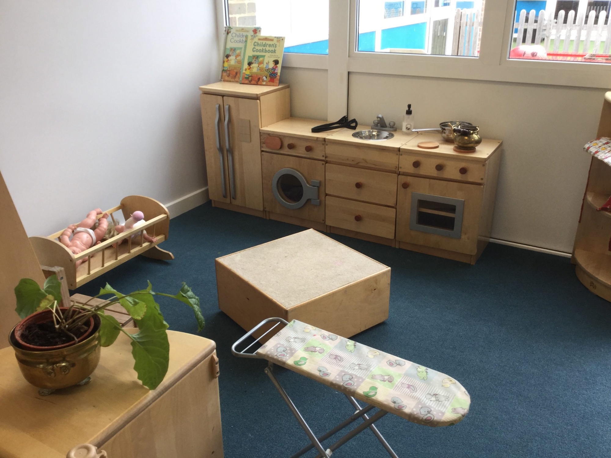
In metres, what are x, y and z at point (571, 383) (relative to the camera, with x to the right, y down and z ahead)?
(1.16, 0.67, 2.28)

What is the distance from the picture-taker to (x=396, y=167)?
10.9ft

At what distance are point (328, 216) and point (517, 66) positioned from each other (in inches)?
60.2

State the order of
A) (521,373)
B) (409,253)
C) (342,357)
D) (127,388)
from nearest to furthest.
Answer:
1. (127,388)
2. (342,357)
3. (521,373)
4. (409,253)

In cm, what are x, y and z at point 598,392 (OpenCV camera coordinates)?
(125, 69, 222)

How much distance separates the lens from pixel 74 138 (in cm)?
320

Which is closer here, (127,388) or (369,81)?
(127,388)

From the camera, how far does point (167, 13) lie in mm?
3703

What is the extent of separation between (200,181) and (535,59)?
2611 mm

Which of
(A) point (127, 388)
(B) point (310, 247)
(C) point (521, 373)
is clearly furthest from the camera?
(B) point (310, 247)

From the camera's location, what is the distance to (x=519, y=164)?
335 cm

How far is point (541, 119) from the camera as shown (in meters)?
3.20

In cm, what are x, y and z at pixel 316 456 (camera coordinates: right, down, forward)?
(4, 73, 169)

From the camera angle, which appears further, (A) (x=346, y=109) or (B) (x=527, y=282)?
(A) (x=346, y=109)

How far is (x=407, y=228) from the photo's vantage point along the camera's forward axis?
3.40 metres

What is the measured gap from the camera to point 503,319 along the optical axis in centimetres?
272

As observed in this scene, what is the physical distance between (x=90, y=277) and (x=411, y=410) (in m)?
2.03

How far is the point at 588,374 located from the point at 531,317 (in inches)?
17.8

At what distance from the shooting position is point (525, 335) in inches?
102

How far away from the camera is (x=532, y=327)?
8.69ft

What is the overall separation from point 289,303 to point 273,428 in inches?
20.7

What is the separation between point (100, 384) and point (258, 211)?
278 cm

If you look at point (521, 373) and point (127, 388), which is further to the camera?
point (521, 373)
